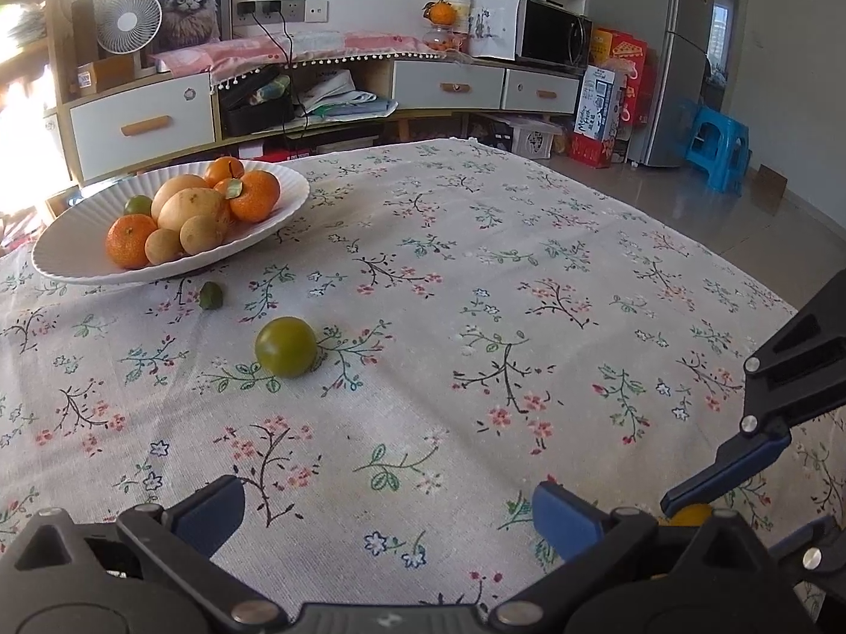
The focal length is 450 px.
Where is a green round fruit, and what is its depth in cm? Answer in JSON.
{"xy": [286, 347], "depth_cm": 20.6}
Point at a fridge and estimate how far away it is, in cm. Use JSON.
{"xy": [672, 64], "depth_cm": 138.7}
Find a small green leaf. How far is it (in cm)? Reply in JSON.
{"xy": [211, 295], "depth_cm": 26.1}
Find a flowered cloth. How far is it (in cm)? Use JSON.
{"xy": [522, 327], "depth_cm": 24.4}
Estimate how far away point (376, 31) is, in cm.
111.1
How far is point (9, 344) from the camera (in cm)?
22.3
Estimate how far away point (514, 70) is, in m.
1.306
